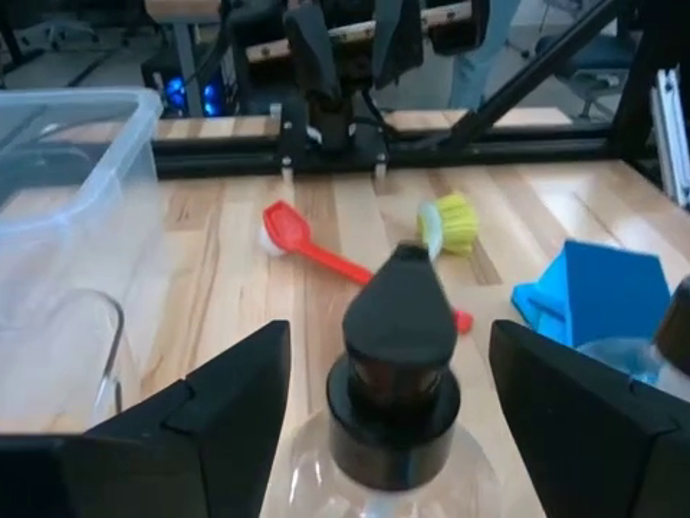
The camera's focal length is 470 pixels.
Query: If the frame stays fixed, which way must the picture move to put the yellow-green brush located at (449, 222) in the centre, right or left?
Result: Left.
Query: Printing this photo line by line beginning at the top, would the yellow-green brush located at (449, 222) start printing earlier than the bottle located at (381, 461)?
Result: Yes.
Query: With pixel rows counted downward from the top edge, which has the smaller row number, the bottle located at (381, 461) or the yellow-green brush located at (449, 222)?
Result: The yellow-green brush.
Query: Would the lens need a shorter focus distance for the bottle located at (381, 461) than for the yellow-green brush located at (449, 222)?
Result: Yes.
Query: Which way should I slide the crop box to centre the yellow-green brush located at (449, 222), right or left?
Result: Right.
